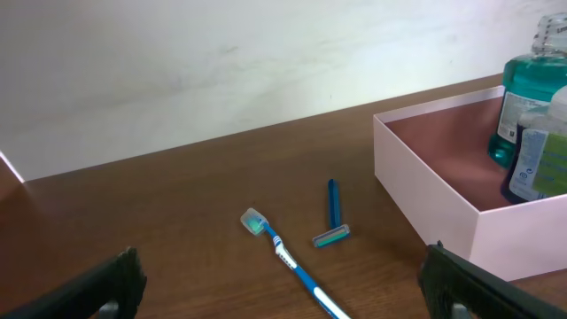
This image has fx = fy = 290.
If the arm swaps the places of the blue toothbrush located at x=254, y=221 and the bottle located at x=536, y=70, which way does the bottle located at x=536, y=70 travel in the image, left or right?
left
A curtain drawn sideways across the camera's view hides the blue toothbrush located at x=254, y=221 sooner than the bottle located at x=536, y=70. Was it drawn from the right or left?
left
